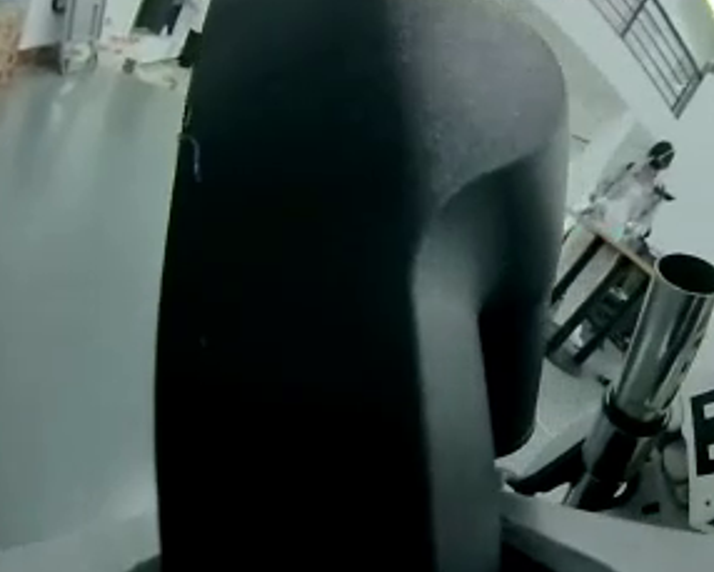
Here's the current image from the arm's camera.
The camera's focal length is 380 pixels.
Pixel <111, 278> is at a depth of 0.88 m.
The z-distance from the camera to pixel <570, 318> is 2.01 m.
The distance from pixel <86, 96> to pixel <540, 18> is 4.11 m.
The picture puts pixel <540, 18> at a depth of 3.23 m.
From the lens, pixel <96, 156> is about 1.37 m away.
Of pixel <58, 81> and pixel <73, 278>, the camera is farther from pixel <58, 81>.
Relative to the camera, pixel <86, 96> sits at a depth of 1.89 m.
